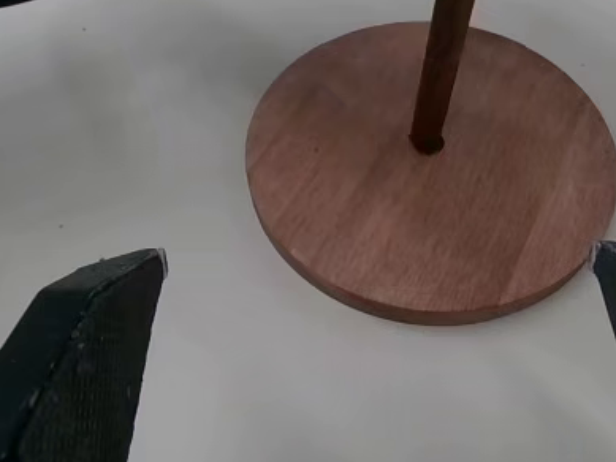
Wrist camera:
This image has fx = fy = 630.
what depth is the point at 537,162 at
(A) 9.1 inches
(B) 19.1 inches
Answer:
(A) 9.1 inches
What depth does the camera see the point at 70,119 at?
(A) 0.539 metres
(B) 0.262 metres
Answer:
(B) 0.262 metres
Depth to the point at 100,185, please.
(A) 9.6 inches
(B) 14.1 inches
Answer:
(A) 9.6 inches
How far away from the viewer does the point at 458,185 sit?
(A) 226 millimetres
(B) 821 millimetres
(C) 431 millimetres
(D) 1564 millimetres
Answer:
(A) 226 millimetres
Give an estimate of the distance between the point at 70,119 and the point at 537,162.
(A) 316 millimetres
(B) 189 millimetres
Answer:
(B) 189 millimetres
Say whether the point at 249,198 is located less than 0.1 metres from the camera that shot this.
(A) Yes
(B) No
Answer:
(B) No
